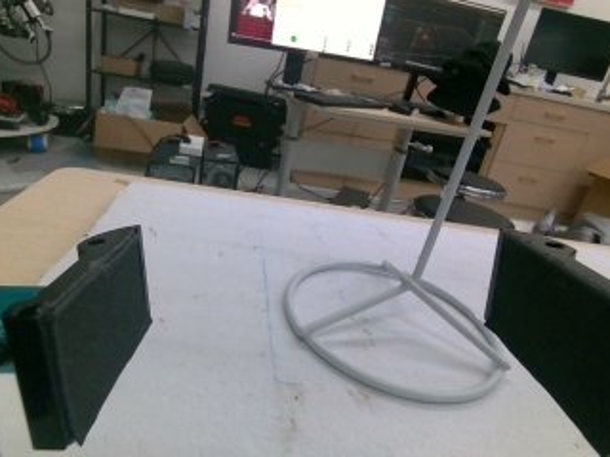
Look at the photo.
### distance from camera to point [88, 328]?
6.8cm.

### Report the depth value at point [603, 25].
288.7cm.

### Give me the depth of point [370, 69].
256.3cm.

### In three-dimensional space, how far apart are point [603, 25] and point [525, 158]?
101.9cm.

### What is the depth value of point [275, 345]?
23.0cm.

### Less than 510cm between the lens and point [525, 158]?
Yep.

